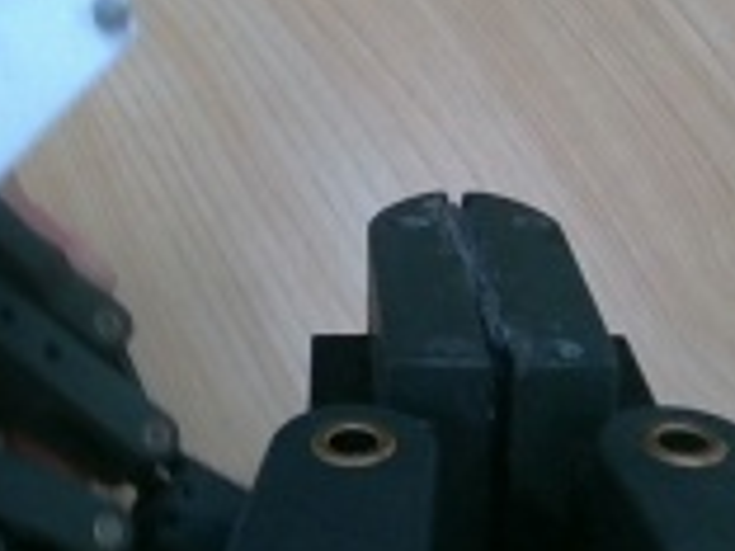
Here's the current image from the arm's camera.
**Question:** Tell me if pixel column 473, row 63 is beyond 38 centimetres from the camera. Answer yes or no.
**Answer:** no

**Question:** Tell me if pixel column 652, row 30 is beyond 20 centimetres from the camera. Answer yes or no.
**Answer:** yes

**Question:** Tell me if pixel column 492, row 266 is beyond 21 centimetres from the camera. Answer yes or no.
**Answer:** no

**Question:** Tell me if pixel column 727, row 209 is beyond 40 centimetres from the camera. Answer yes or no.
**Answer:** no

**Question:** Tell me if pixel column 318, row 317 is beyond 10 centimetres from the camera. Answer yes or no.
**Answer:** yes

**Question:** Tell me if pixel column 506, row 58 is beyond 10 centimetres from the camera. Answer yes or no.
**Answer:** yes

